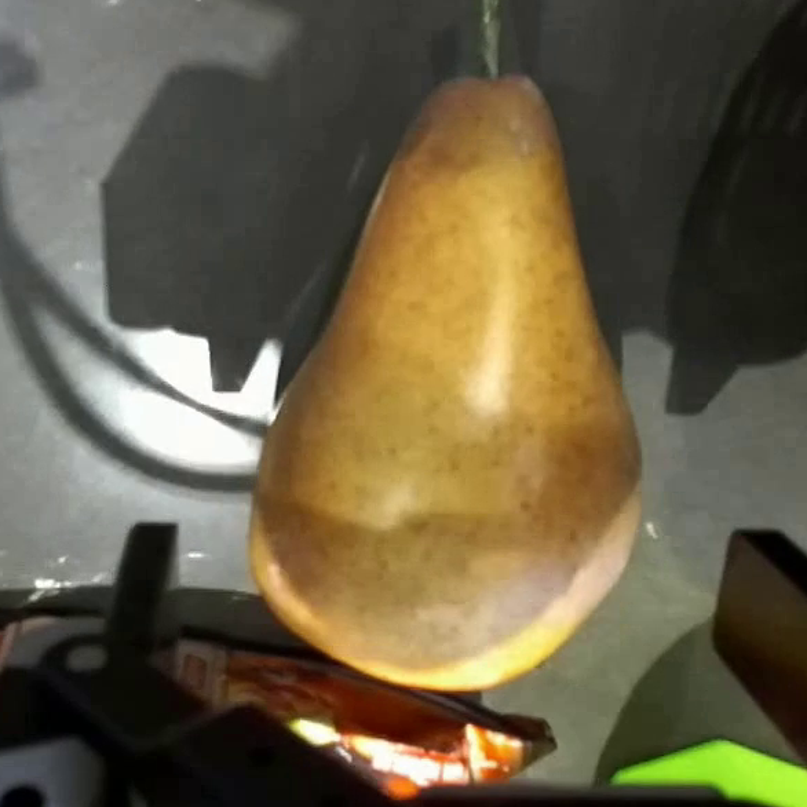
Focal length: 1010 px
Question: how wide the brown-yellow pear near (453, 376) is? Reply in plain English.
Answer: The brown-yellow pear near (453, 376): about 5.9 cm.

